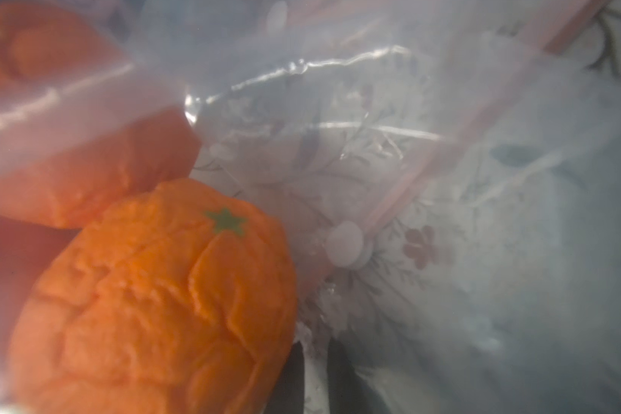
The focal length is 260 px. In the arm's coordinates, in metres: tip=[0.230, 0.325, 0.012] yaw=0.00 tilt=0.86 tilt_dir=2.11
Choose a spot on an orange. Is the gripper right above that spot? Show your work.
Orange: at (151, 338)
Where the gripper would land: (321, 358)
Offset right in the image ≈ -0.013 m
Offset up in the image ≈ 0.014 m
Image right, in the arm's axes = (cos(yaw), sin(yaw)) = (cos(0.00), sin(0.00)) = (1.000, 0.000)
Image up, in the arm's axes = (-sin(yaw), cos(yaw)) = (0.000, 1.000)
Move = offset right × image right + offset up × image up = -0.013 × (1.000, 0.000) + 0.014 × (0.000, 1.000) = (-0.013, 0.014) m
Target = tip + move = (0.230, 0.325) + (-0.013, 0.014) = (0.217, 0.339) m
Length of the move = √((-0.013)² + 0.014²) = 0.019 m
Lined up (within 0.02 m)? 0.019 < 0.02, so yes
